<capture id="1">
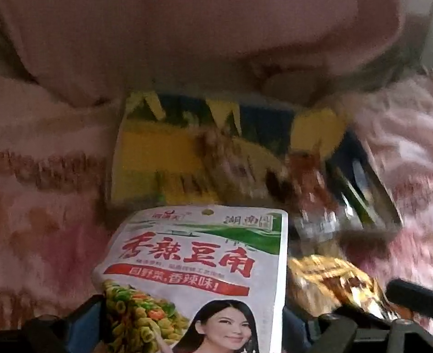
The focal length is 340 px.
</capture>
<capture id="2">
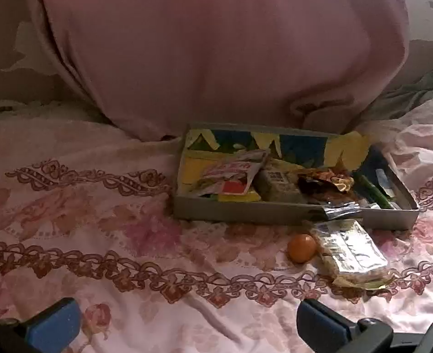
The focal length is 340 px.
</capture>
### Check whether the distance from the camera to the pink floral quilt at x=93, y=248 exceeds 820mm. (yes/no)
no

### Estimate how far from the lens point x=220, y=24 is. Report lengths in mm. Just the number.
697

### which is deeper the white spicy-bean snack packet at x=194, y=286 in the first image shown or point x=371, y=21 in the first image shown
point x=371, y=21 in the first image shown

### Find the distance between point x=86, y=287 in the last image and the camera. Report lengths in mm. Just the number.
305

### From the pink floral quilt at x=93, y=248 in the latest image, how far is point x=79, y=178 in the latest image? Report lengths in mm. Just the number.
152

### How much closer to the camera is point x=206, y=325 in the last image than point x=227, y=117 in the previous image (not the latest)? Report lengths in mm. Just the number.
240

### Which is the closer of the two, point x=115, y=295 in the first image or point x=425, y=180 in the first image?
point x=115, y=295 in the first image

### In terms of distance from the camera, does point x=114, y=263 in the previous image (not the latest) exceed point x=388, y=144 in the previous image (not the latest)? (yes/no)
no

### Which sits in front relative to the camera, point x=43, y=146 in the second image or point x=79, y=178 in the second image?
point x=79, y=178 in the second image

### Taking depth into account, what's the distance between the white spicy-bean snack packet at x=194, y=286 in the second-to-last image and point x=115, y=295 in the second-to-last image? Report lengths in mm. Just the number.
34

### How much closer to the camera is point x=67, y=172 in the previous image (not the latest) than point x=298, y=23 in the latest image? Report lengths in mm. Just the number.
332

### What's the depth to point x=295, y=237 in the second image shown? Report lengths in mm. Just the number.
388

